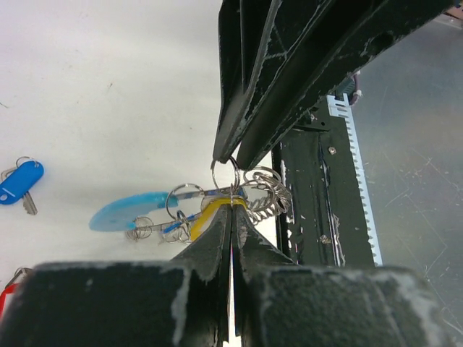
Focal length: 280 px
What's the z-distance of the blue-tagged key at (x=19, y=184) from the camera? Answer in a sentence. The camera sees the blue-tagged key at (x=19, y=184) at a depth of 26.2 cm.
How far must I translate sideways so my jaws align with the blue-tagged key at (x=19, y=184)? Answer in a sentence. The left/right displacement of the blue-tagged key at (x=19, y=184) relative to the tool tip is 20.1 cm to the left.
